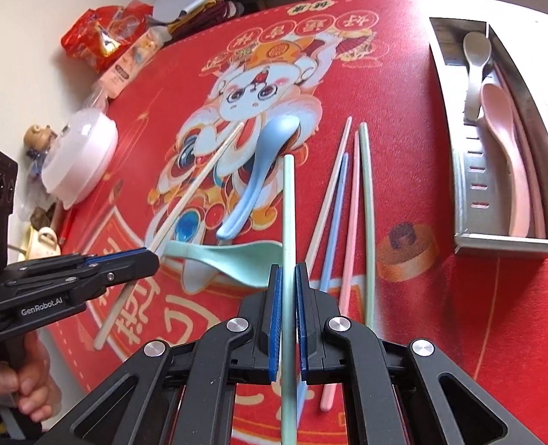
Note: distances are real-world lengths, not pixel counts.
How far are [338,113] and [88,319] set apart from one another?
418 millimetres

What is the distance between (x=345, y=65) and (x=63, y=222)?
599 mm

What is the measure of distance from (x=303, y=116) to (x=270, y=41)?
0.227 meters

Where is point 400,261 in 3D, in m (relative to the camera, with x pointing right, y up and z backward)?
(0.088, -0.028, -0.168)

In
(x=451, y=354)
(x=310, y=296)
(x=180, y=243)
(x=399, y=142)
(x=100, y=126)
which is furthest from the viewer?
(x=100, y=126)

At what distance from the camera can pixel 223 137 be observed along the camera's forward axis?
0.996 feet

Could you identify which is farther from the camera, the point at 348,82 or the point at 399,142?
the point at 348,82

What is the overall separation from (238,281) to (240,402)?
10.1 cm

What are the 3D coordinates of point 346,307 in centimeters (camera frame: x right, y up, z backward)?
(4.8, -5.8, -16.7)

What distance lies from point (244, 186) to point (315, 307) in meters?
0.184

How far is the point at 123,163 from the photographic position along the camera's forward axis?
0.408 metres

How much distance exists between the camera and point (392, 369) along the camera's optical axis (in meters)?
0.063

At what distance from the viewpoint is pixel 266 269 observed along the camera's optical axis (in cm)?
19.7

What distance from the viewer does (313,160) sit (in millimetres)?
233

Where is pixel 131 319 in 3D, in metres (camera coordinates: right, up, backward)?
(-0.161, -0.110, -0.255)

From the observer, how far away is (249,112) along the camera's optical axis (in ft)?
0.994

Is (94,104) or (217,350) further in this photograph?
(94,104)

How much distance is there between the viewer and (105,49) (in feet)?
1.698

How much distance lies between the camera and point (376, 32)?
278 millimetres

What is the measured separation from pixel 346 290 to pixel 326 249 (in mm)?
37

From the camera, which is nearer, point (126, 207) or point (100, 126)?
point (126, 207)

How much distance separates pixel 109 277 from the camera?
0.468 feet

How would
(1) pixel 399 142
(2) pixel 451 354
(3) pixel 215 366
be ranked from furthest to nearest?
(1) pixel 399 142 → (2) pixel 451 354 → (3) pixel 215 366
